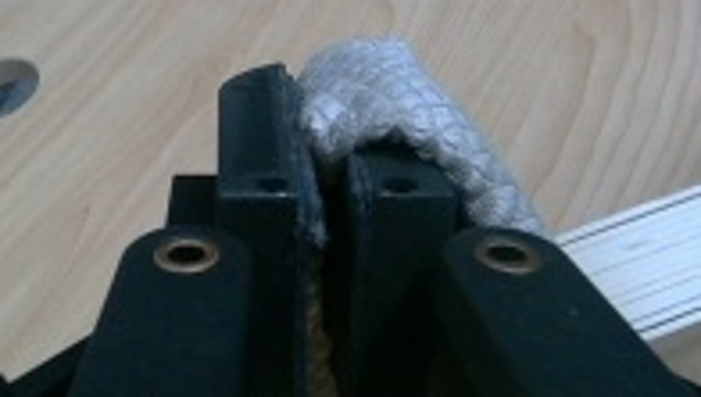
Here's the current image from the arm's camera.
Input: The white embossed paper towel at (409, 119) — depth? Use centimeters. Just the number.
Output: 9.5
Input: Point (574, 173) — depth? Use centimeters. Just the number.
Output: 34.2
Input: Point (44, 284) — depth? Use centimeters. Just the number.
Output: 31.9
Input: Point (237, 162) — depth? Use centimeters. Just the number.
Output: 8.7
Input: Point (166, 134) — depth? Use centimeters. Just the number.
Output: 36.8
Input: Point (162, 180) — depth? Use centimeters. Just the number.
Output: 35.0
